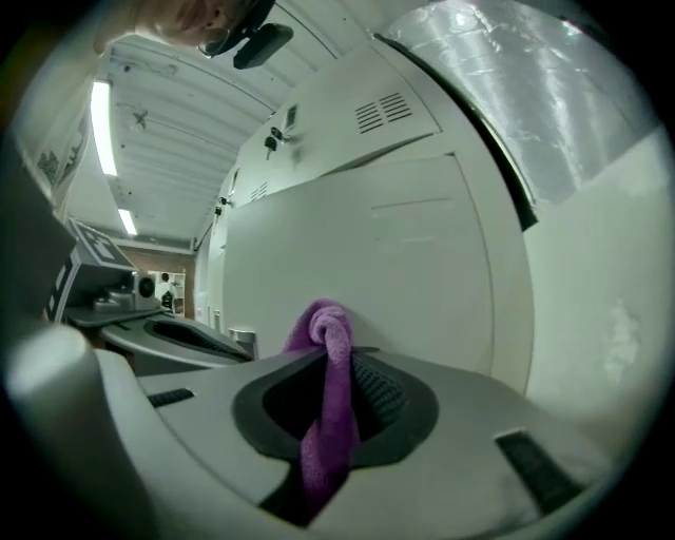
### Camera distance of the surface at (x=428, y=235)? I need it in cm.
10.8 cm.

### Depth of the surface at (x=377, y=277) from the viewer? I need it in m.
It's 0.115 m away.

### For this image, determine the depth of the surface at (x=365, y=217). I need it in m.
It's 0.123 m away.

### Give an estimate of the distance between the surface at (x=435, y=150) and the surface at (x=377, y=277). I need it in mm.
Just about 131 mm.

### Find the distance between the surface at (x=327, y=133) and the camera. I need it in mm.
Somewhere near 188 mm.

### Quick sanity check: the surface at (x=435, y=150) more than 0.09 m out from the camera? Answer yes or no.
Yes

